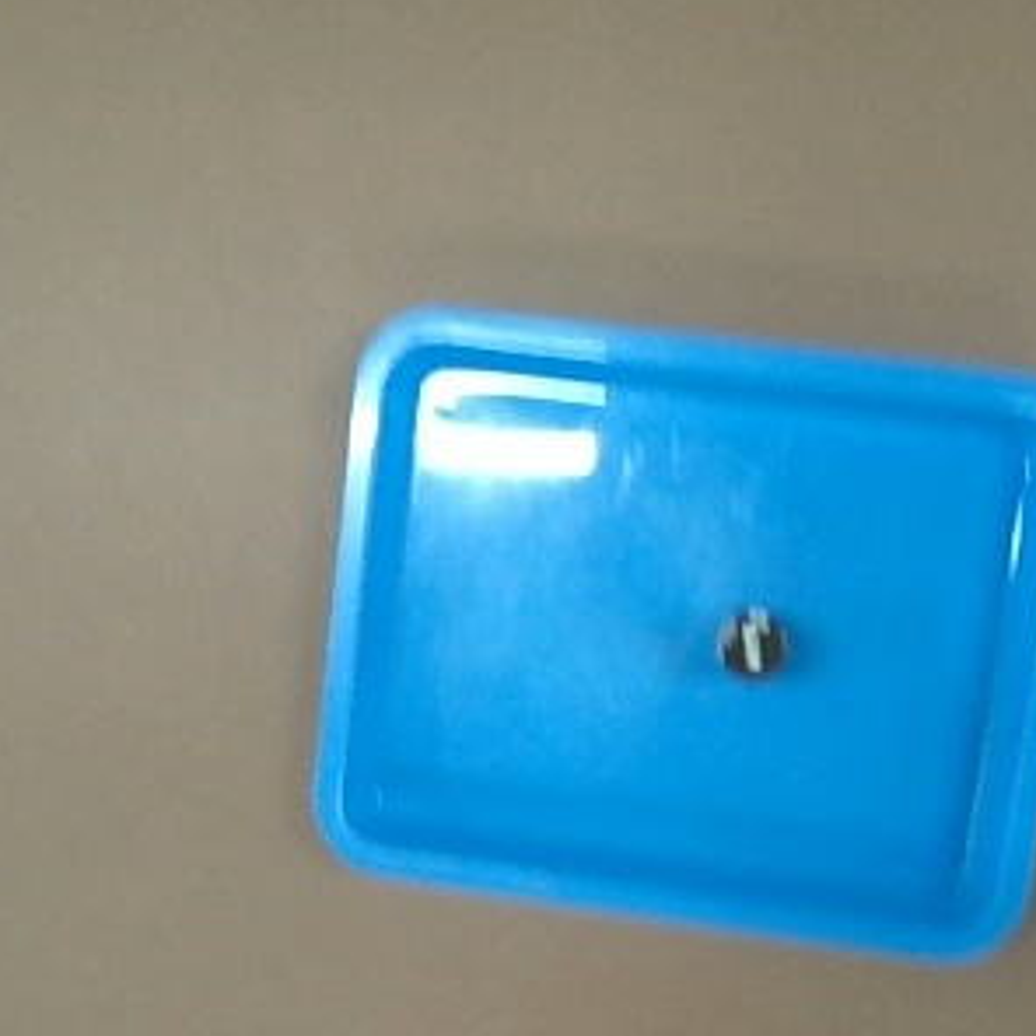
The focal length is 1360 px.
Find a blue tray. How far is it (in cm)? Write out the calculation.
Pixel: (586, 505)
Edges: (671, 914), (737, 341)
Size in pixels = √((737 - 671)² + (914 - 341)²) = 577 px
Real size ≈ 26.1 cm
Depth = focal length · real size / size in pixels = 1360 · 26.1 / 577 = 61.5 cm
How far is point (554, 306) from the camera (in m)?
0.633
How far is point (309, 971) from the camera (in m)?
0.678
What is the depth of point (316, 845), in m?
0.671
